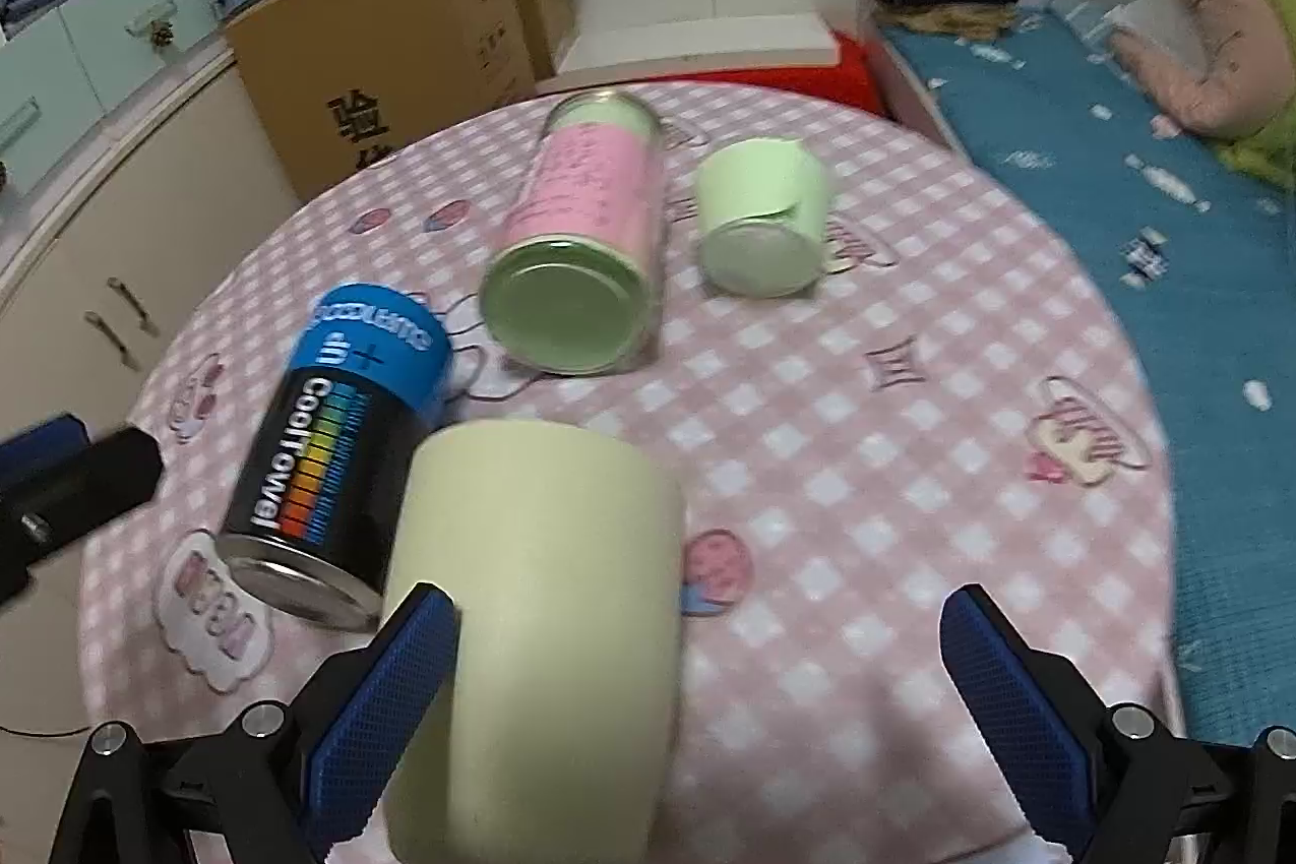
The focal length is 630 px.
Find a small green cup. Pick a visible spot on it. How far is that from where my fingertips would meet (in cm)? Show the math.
Where the fingertips would meet: pixel (703, 588), depth ≈ 12.9 cm
Small green cup: pixel (762, 219), depth ≈ 22.7 cm
Forward = object depth - fingertip depth = 22.7 - 12.9 = 9.8 cm
Right of the fingertips ≈ 2.3 cm
Down from the fingertips ≈ -11.1 cm
Straight-line distance = √(forward² + right² + down²) = √(9.8² + 2.3² + (-11.1)²) = 15.0 cm
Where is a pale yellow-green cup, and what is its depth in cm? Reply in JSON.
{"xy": [535, 645], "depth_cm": 11.9}
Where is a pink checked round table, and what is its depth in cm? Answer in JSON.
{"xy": [952, 473], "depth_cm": 20.7}
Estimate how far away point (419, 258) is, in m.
0.322
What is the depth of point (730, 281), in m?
0.259
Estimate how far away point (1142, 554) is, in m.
0.176
